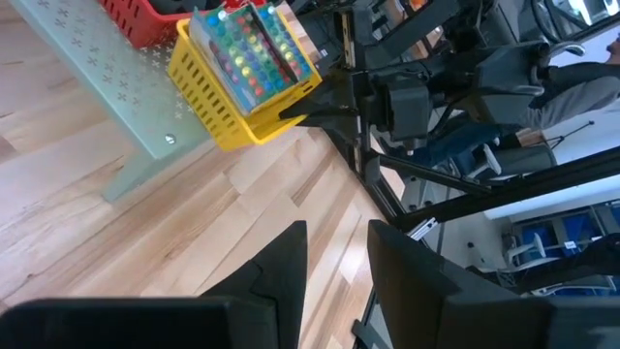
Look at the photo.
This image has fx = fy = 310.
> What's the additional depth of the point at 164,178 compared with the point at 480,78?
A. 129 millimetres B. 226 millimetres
A
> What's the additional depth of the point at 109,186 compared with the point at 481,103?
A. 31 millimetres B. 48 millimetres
B
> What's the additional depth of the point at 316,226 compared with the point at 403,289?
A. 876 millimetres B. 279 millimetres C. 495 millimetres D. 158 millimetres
C
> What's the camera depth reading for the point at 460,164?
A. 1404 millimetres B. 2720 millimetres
B
